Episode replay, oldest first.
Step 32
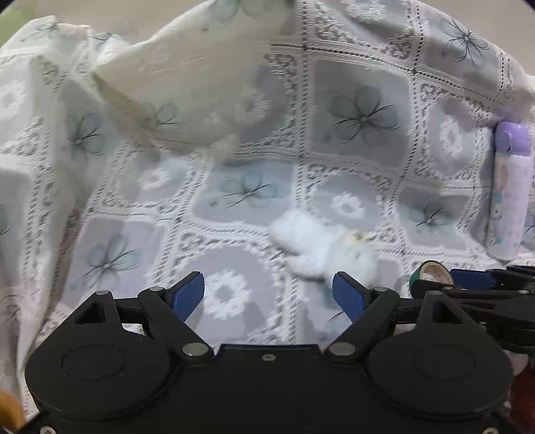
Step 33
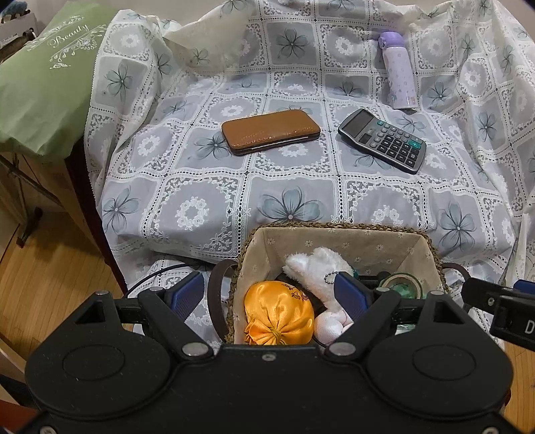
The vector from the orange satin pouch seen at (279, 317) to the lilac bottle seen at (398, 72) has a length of 524mm.
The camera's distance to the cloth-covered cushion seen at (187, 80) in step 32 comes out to 218mm.
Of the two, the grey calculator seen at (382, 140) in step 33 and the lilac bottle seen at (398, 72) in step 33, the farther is the lilac bottle.
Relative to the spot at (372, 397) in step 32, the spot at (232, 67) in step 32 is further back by 170mm.
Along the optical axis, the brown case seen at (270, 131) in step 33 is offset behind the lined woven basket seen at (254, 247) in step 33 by 97mm.
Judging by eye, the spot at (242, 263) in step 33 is 243mm from the camera.
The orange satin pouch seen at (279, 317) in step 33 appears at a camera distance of 209mm.
